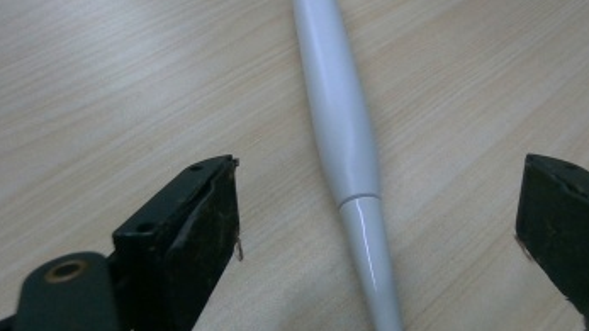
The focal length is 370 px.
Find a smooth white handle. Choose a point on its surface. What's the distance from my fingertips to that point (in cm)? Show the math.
Where the fingertips would meet: at (381, 172), depth ≈ 11.4 cm
Smooth white handle: at (340, 117), depth ≈ 16.2 cm
Forward = object depth - fingertip depth = 16.2 - 11.4 = 4.8 cm
Right of the fingertips ≈ -1.4 cm
Down from the fingertips ≈ -2.1 cm
Distance = √(forward² + right² + down²) = √(4.8² + (-1.4)² + (-2.1)²) = 5.4 cm
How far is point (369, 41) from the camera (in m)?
0.211
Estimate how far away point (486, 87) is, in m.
0.189
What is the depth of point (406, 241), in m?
0.145
